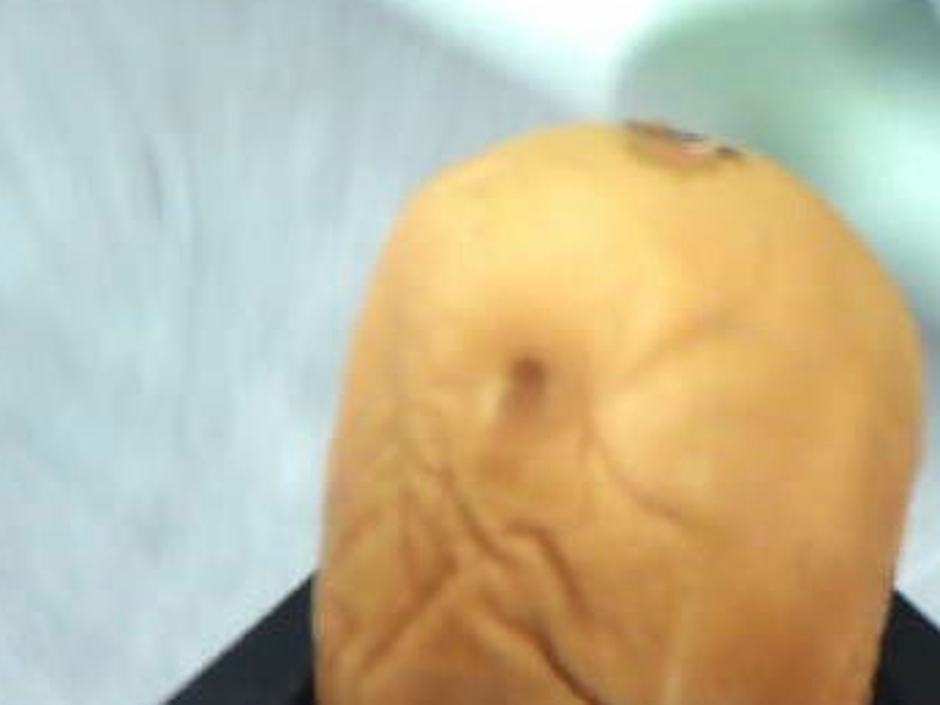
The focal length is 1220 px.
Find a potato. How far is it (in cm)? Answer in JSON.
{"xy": [606, 562], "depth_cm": 8.4}
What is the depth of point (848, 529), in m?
0.087
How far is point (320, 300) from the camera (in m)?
0.208
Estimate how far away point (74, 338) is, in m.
0.218
